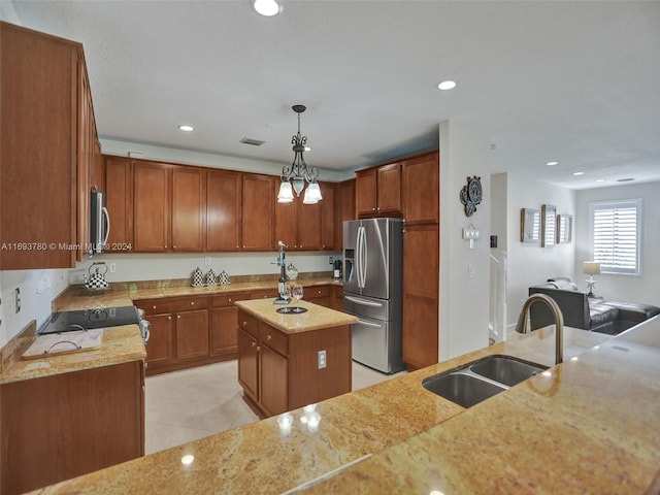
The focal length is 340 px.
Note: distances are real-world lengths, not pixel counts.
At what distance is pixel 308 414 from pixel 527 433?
2.11 ft

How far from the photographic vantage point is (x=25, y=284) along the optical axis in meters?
1.97

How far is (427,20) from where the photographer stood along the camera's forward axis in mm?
1765

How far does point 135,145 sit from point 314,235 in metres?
2.63

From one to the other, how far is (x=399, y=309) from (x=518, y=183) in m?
3.60

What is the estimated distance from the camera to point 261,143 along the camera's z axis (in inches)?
159

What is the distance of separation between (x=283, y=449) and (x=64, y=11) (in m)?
2.32

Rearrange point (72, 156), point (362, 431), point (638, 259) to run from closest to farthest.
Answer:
point (362, 431)
point (72, 156)
point (638, 259)

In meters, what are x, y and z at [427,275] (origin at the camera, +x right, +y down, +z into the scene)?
(1.04, 0.30, 3.57)

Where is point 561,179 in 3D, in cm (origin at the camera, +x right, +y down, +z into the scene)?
(426, -124, 617)

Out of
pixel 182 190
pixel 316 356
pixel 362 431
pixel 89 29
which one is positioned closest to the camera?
pixel 362 431

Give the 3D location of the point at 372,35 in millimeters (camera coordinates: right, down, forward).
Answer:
(242, -1200, 1898)

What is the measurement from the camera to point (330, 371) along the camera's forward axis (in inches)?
102

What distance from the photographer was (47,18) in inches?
70.3

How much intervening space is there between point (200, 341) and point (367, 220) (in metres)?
2.46

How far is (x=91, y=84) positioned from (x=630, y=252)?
8.63 metres

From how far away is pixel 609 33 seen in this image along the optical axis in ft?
6.18

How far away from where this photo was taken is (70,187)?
145 centimetres

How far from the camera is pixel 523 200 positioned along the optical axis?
5887 mm

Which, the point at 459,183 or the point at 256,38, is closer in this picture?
the point at 256,38

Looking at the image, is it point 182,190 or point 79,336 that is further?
point 182,190

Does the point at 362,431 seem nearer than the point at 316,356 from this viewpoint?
Yes

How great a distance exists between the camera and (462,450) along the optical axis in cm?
70
